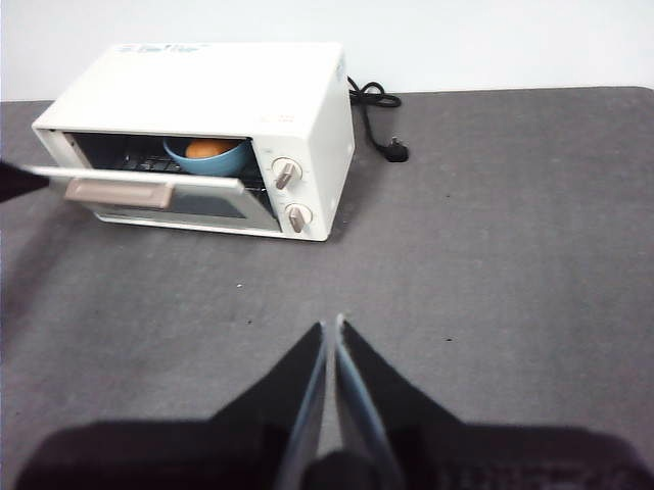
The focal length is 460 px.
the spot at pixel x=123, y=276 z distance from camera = 663 millimetres
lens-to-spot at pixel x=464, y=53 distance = 819 millimetres
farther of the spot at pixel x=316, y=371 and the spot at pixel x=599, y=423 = the spot at pixel x=599, y=423
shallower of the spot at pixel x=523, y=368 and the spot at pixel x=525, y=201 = the spot at pixel x=523, y=368
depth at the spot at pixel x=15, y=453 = 511 millimetres
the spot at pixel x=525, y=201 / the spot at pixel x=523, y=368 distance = 263 millimetres
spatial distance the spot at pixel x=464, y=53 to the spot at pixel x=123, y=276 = 675 millimetres
